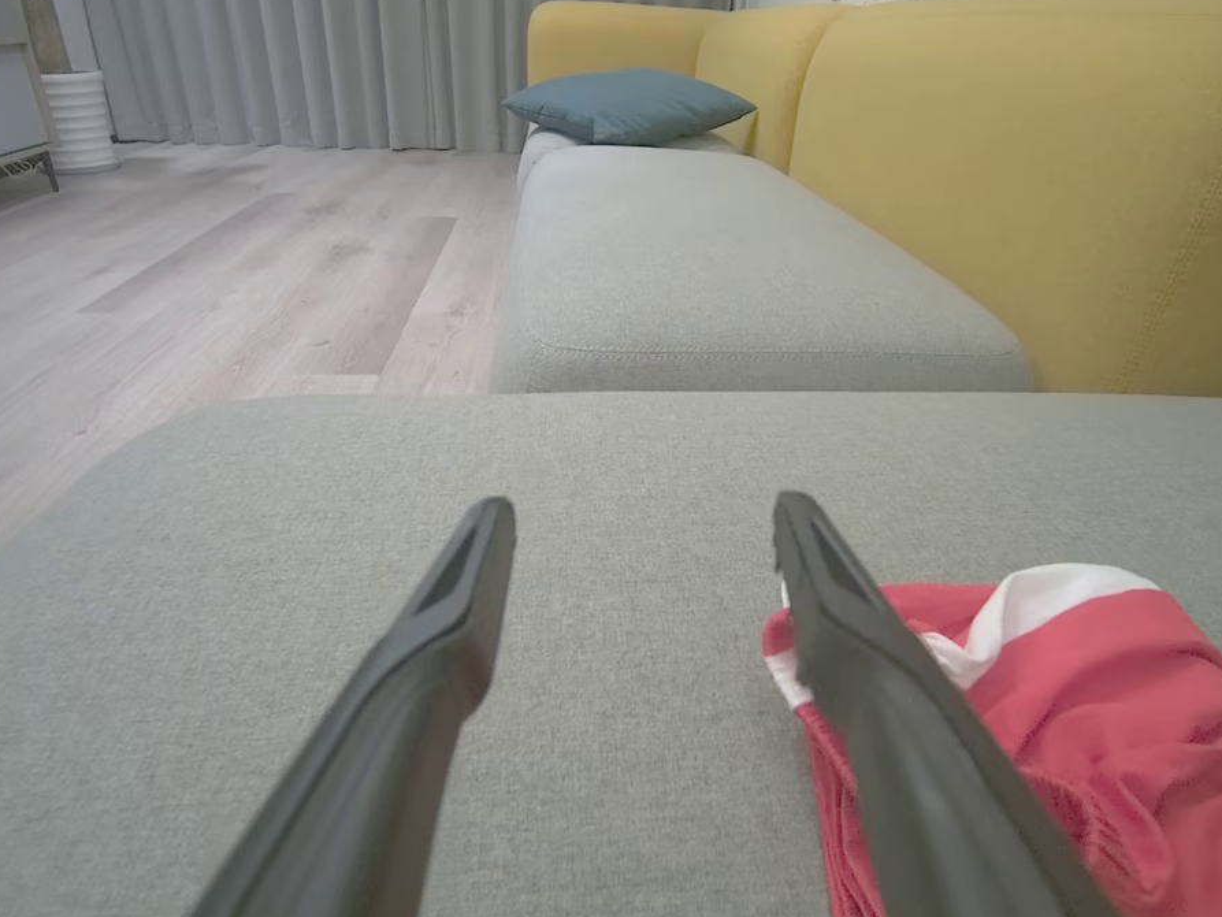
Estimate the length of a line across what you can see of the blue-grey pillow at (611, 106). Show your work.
Physical span ≈ 64.3 cm
Opposite edges: (505, 106), (753, 106)
Span in pixels = 753 - 505 = 248 px
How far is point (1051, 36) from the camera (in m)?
0.75
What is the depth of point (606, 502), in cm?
34.2
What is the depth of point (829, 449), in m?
0.40
